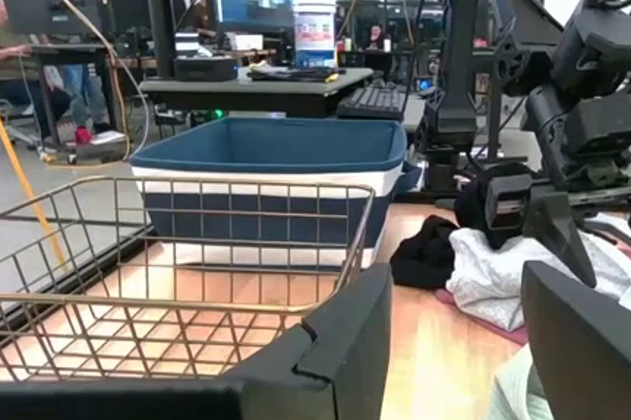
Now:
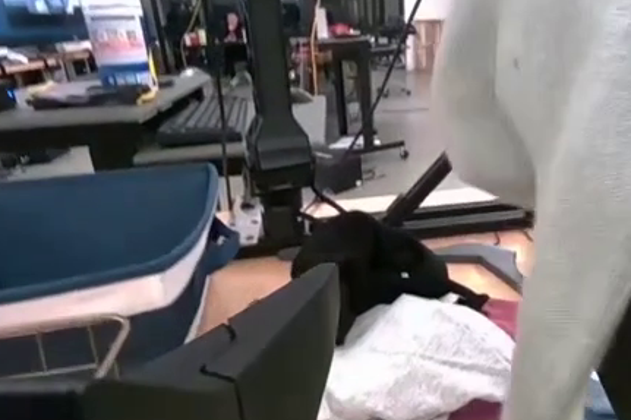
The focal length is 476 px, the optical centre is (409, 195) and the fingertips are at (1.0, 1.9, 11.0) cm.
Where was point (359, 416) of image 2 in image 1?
[511, 290]
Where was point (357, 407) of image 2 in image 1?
[512, 282]
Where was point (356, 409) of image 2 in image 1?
[511, 283]
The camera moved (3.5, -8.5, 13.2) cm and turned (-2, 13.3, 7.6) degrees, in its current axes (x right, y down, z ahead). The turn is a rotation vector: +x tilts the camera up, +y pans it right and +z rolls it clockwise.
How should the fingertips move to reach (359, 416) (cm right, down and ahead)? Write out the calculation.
In image 1: (511, 290)
Lens distortion: small
Without the rotation = (511, 290) rotated by (2, -13.3, -7.6) degrees = (409, 264)
Disparity in y = 264 − 416 = -152 px
Pixels from centre = 264 − 195 = 69 px
Depth = (focal length × move down − pixels from centre × move ahead) / disparity = (476 × (-8.5) − 69 × 13.2) / (-152) = (-4046 − 910.8) / (-152) = -4956.8 / (-152) = 32.6 cm
Right of the camera ≈ -3.5 cm
Down from the camera ≈ 15.3 cm
Offset = (right, down, depth) − fingertips = (-3.5, 15.3, 32.6) − (1.0, 1.9, 11.0) = (-4.5, 13.4, 21.6) cm
Between the fingers? no
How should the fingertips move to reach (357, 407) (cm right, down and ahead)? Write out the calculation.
In image 1: (512, 282)
Lens distortion: small
Without the rotation = (512, 282) rotated by (2, -13.3, -7.6) degrees = (409, 256)
Disparity in y = 256 − 407 = -151 px
Pixels from centre = 256 − 195 = 61 px
Depth = (focal length × move down − pixels from centre × move ahead) / disparity = (476 × (-8.5) − 61 × 13.2) / (-151) = (-4046 − 805.2) / (-151) = -4851.2 / (-151) = 32.1 cm
Right of the camera ≈ -3.5 cm
Down from the camera ≈ 14.5 cm
Offset = (right, down, depth) − fingertips = (-3.5, 14.5, 32.1) − (1.0, 1.9, 11.0) = (-4.5, 12.6, 21.1) cm
Between the fingers? no
